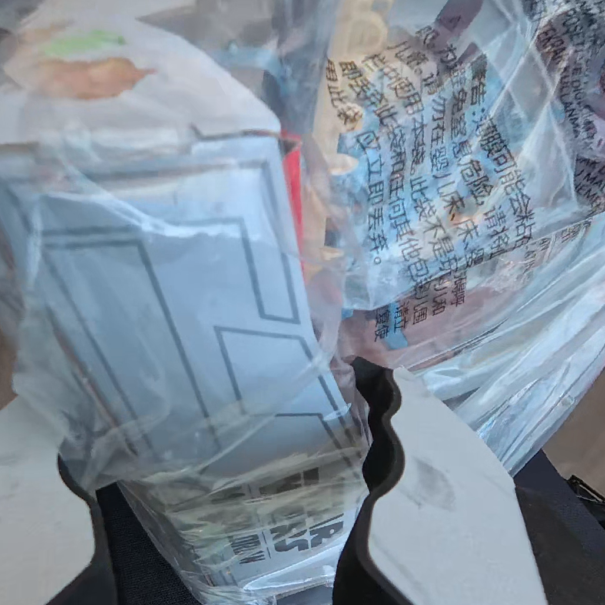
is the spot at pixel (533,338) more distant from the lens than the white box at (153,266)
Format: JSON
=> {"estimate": true}
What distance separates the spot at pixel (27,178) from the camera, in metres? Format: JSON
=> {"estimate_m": 0.066}
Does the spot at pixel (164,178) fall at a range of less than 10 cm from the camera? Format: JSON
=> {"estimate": true}
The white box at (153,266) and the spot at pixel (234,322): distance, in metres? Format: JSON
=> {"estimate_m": 0.017}
